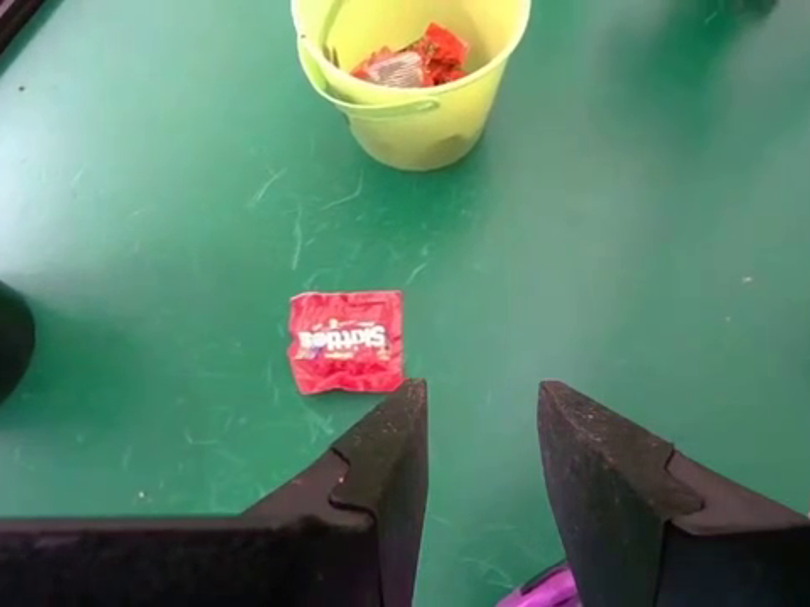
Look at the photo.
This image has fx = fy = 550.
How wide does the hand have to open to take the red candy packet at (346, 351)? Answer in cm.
7.6cm
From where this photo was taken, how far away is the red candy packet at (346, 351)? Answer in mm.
377mm
